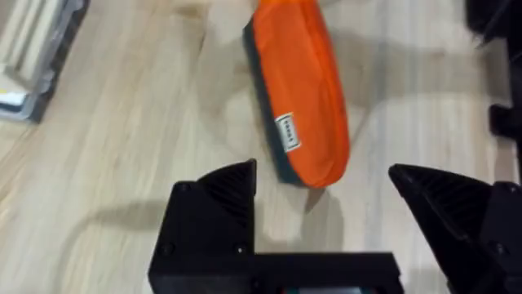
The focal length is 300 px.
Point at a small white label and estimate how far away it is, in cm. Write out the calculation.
Position in the image: (283, 121)
Edges: (283, 115), (293, 149)
Span in pixels = √((293 - 283)² + (149 - 115)²) = 35 px
Actual span ≈ 3.8 cm
Depth = focal length × actual span / span in pixels = 300 × 3.8 / 35 = 32.6 cm
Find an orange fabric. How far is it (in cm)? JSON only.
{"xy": [290, 33], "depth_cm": 30.3}
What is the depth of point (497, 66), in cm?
44.9
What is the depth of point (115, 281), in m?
0.286
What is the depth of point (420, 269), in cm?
34.2
